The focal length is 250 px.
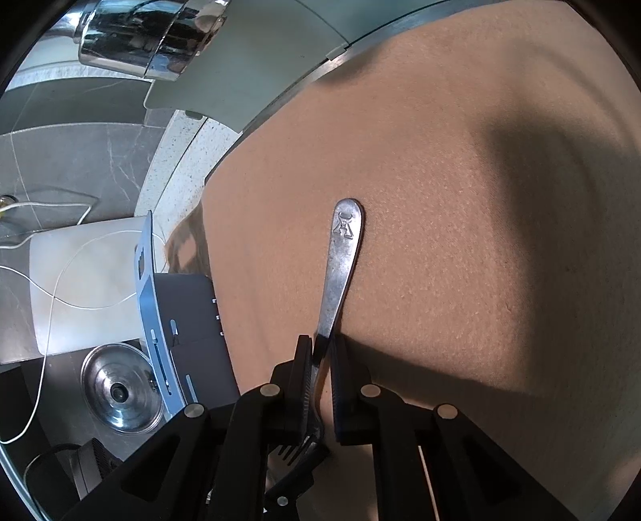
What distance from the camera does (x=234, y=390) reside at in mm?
226

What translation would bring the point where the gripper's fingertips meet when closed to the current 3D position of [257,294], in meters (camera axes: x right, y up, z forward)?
(-0.044, 0.026, 0.035)

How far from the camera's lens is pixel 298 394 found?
3.04 inches

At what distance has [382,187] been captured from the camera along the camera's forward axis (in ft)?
0.310

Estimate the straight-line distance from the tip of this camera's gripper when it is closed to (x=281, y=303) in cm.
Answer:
3.8

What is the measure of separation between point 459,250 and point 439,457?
0.221 feet

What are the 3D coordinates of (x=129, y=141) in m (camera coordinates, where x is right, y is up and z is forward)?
(-0.290, 0.206, 0.245)

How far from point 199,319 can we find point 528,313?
0.823ft

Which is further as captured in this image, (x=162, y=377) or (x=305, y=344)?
(x=162, y=377)

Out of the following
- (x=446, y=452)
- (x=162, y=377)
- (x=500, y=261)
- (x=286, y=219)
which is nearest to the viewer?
(x=446, y=452)

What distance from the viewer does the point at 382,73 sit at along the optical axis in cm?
8.3

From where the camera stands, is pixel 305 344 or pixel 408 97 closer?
pixel 408 97

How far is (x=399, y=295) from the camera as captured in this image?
95 millimetres

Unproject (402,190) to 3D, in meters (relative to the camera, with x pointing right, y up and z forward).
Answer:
(0.032, 0.034, 0.089)

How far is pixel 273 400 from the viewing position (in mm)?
69

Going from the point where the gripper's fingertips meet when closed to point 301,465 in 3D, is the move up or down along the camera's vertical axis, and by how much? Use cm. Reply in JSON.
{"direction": "down", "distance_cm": 8.5}

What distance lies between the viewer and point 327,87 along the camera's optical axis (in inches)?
4.10

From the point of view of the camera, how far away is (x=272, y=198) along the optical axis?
0.142 metres

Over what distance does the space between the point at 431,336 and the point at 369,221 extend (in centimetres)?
5.3

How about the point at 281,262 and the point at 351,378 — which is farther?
the point at 281,262

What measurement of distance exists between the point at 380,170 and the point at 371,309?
0.194 feet

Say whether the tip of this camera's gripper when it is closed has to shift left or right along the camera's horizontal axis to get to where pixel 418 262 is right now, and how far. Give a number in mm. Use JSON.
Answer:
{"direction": "right", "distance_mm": 36}

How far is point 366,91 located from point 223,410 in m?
0.144

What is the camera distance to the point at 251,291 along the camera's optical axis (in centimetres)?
17.1

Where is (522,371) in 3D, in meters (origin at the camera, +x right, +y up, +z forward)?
(0.073, -0.034, 0.063)

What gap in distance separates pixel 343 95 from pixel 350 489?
242 mm

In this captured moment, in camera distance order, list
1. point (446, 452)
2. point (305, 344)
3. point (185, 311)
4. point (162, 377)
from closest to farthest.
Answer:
point (446, 452)
point (305, 344)
point (185, 311)
point (162, 377)
